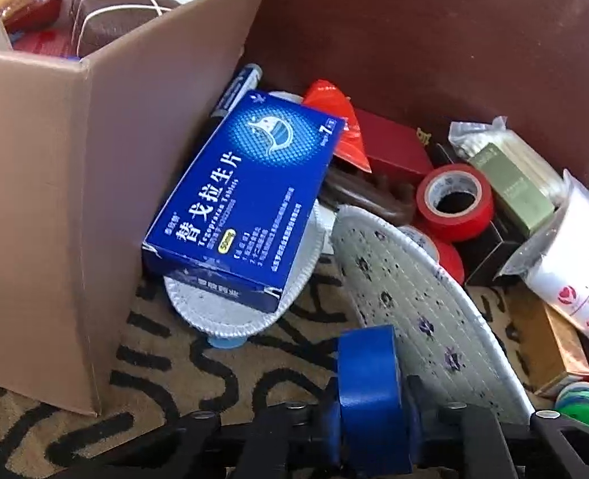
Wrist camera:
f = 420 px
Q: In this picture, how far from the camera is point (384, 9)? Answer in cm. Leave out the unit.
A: 27.4
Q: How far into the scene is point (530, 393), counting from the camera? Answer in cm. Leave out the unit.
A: 21.0
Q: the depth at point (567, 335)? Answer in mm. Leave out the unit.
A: 212
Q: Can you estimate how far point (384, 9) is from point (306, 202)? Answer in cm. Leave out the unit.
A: 19.2
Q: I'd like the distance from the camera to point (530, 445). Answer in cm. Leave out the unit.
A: 7.7
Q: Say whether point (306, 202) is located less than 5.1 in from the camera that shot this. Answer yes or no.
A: no
